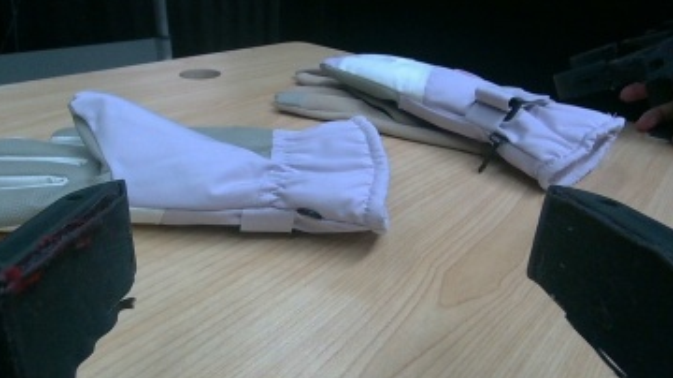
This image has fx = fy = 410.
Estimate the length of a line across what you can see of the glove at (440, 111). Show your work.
True size ≈ 21.0 cm
Edge pixels: (343, 83), (600, 158)
Apparent size = sqrt((600 - 343)^2 + (158 - 83)^2) = 268 px
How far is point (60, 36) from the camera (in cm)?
100.2
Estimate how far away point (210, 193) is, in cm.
20.0
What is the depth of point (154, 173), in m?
0.207
